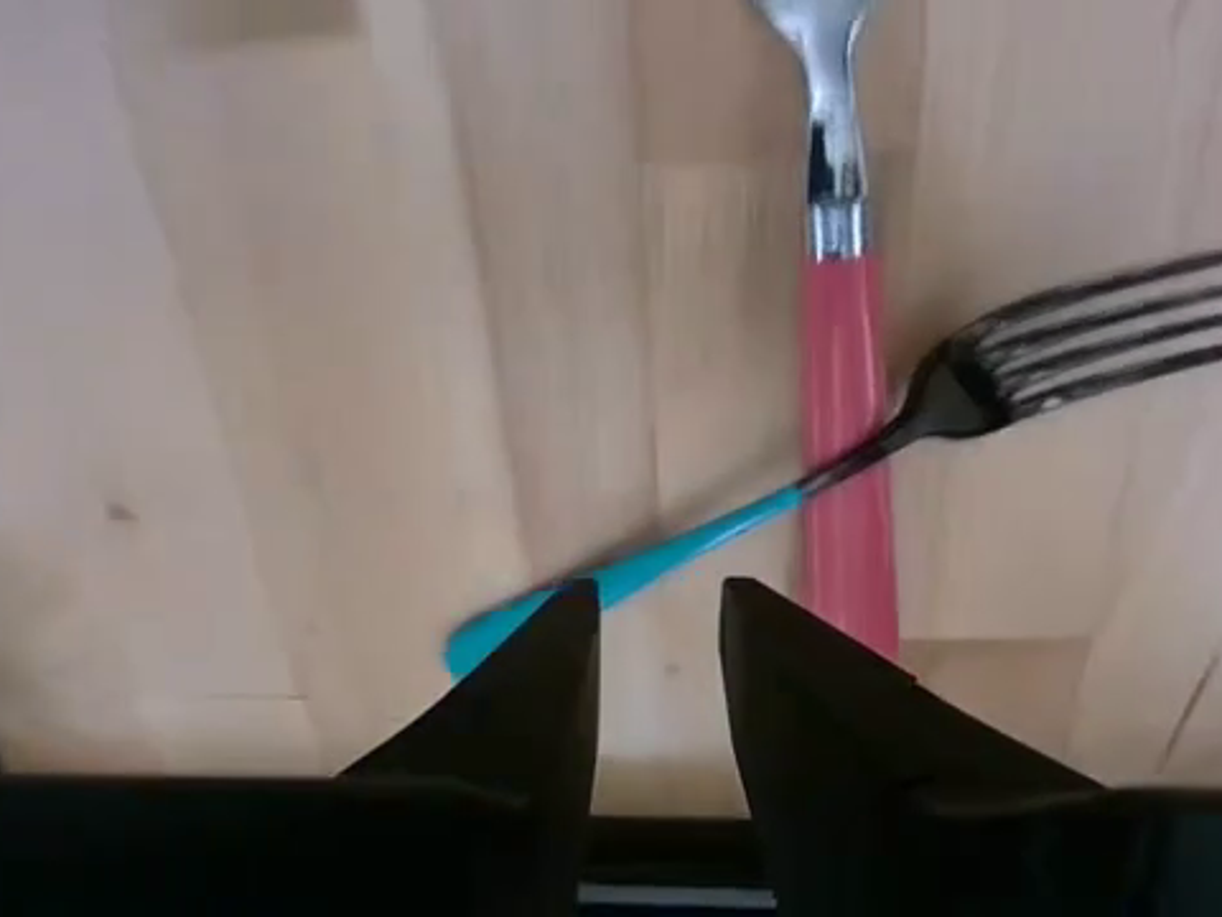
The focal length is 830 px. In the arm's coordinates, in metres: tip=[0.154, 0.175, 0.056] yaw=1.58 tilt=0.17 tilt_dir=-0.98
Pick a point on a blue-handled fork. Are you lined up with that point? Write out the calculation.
Blue-handled fork: at (709, 536)
Going straight down, the gripper lands at: (678, 423)
Offset right in the image: about 0.007 m
Offset up in the image: about -0.023 m
Image right, in the arm's axes = (cos(yaw), sin(yaw)) = (cos(1.58), sin(1.58)) = (-0.009, 1.000)
Image up, in the arm's axes = (-sin(yaw), cos(yaw)) = (-1.000, -0.009)
Move = offset right * image right + offset up * image up = 0.007 * (-0.009, 1.000) + (-0.023) * (-1.000, -0.009) = (0.023, 0.007) m
New position = tip + move = (0.154, 0.175) + (0.023, 0.007) = (0.177, 0.182) m
Distance to move = sqrt(0.023^2 + 0.007^2) = 0.024 m
Lined up (within 0.02 m)? 0.024 >= 0.02, so no
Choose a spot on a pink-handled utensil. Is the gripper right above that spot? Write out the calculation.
Pink-handled utensil: at (849, 383)
Going straight down, the gripper lands at: (678, 423)
Offset right in the image: about 0.030 m
Offset up in the image: about 0.013 m
Image right, in the arm's axes = (cos(yaw), sin(yaw)) = (cos(1.58), sin(1.58)) = (-0.009, 1.000)
Image up, in the arm's axes = (-sin(yaw), cos(yaw)) = (-1.000, -0.009)
Move = offset right * image right + offset up * image up = 0.030 * (-0.009, 1.000) + 0.013 * (-1.000, -0.009) = (-0.013, 0.030) m
New position = tip + move = (0.154, 0.175) + (-0.013, 0.030) = (0.141, 0.205) m
Distance to move = sqrt((-0.013)^2 + 0.030^2) = 0.033 m
Lined up (within 0.02 m)? 0.033 >= 0.02, so no
